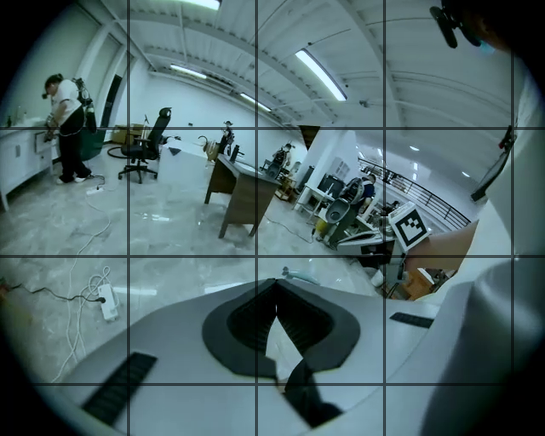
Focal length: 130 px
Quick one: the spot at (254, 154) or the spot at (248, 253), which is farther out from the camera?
The spot at (254, 154)

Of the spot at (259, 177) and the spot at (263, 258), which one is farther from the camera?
The spot at (263, 258)

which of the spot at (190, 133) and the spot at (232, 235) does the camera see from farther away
The spot at (190, 133)

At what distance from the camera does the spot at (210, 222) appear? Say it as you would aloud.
One hundred seventy-four centimetres

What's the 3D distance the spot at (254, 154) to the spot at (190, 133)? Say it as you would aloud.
Two hundred eighty-eight centimetres

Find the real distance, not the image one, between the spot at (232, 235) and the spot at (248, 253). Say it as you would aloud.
Thirty-eight centimetres

